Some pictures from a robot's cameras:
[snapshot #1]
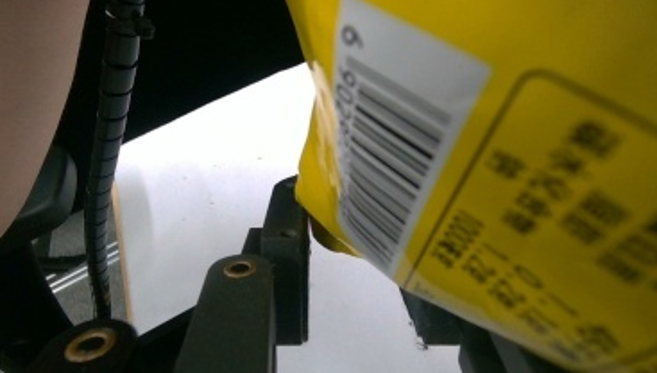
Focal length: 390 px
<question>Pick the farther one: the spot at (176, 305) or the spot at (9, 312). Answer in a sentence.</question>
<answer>The spot at (9, 312) is further.</answer>
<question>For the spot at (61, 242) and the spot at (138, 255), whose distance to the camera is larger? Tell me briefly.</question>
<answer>Probably the spot at (61, 242).</answer>
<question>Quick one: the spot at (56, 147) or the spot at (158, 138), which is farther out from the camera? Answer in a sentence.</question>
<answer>The spot at (158, 138) is more distant.</answer>
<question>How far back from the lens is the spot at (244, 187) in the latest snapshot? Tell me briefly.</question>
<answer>29.0 centimeters from the camera.</answer>
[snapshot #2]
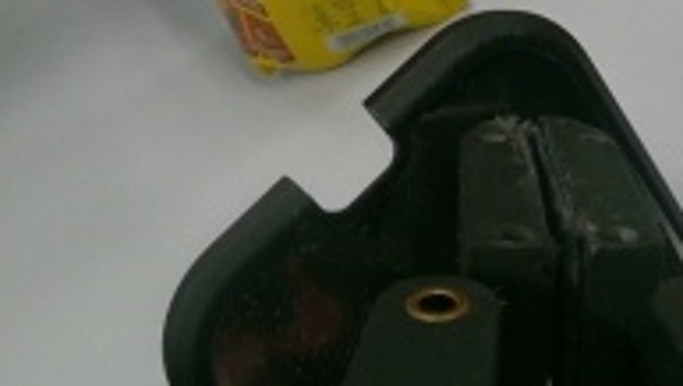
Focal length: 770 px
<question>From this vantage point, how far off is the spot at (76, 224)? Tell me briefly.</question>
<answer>Depth: 35.4 centimeters.</answer>
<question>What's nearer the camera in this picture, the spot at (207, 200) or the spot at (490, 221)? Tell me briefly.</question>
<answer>The spot at (490, 221).</answer>
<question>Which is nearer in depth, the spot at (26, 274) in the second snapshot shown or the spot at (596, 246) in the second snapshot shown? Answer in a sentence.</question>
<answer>That's the spot at (596, 246) in the second snapshot shown.</answer>
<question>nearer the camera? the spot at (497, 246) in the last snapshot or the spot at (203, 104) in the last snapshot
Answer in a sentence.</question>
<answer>It looks like the spot at (497, 246) in the last snapshot is nearer.</answer>
